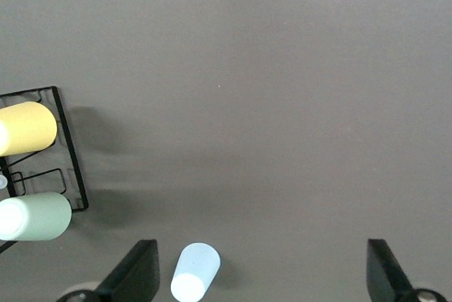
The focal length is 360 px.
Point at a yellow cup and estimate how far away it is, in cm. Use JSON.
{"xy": [24, 127], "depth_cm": 49.3}
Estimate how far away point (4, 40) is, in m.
0.586
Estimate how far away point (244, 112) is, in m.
0.603
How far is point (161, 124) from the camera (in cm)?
61.1
